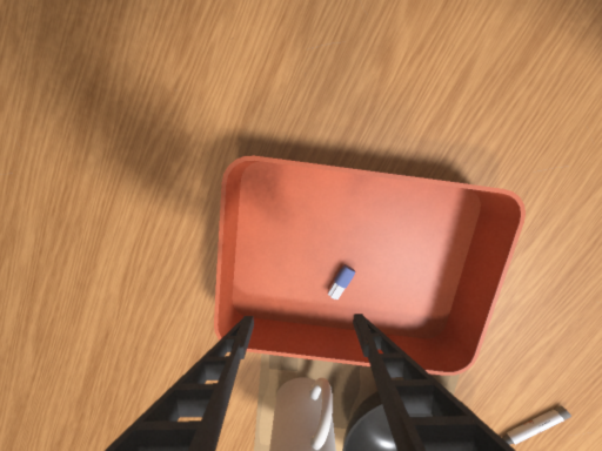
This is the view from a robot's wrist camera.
- I need the actual distance from the plug at (341, 281) to the mug at (303, 416), not the on-screen one. Use millimetres. Roughly is fine.
- 138 mm
- How far is the marker at (536, 425) from where the picture was taken (millimetres)? Roughly is fine.
- 298 mm
- From the camera's point of view, is the surface at (522, 404) more than 480 mm away?
- No
- Distance from camera to the plug at (341, 281): does it exceed 500 mm?
- No
